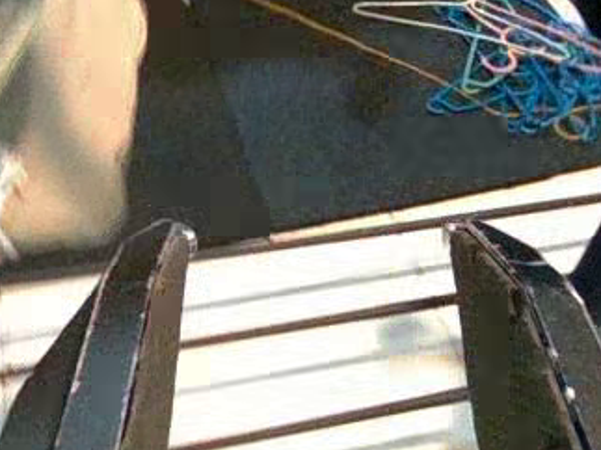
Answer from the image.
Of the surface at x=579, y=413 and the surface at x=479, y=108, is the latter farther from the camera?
Yes.
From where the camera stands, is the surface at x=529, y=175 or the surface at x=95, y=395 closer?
surface at x=95, y=395
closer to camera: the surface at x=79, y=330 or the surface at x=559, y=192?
surface at x=79, y=330
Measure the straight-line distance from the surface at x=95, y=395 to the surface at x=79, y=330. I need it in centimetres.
1.0
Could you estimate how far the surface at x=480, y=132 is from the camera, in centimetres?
117.0
